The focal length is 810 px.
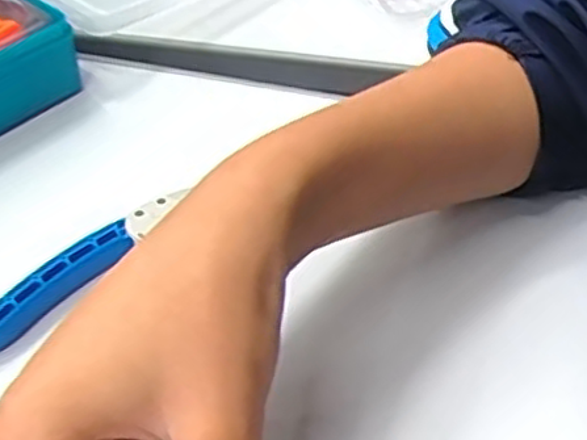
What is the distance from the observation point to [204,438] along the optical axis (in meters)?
0.215

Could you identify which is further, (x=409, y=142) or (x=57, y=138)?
(x=57, y=138)

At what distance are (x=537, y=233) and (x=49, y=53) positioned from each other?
0.241 m

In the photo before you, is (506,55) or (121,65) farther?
(121,65)

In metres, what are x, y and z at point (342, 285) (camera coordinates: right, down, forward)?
(0.020, 0.027, 0.329)

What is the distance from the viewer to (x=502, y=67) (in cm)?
31.7

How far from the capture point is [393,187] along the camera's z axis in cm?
28.1

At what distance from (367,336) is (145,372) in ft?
0.369

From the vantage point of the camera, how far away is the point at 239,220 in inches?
9.37

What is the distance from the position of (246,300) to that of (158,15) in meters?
0.254

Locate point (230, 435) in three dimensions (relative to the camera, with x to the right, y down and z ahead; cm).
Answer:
(-1.6, 5.7, 21.6)

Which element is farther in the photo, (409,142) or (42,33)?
(42,33)

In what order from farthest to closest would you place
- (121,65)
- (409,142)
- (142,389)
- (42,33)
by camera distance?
(121,65) → (42,33) → (409,142) → (142,389)

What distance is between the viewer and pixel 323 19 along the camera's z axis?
19.73 inches

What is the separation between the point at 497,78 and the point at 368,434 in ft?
0.476

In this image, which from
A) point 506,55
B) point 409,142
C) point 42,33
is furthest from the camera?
point 42,33

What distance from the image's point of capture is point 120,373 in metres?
0.217

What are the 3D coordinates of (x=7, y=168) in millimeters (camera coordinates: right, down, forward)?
(-133, -24, 393)

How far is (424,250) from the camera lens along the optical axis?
0.343 m

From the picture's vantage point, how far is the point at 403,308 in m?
0.317

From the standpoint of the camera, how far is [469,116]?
0.303m

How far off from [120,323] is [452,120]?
0.481 feet

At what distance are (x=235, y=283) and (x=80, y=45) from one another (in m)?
0.254
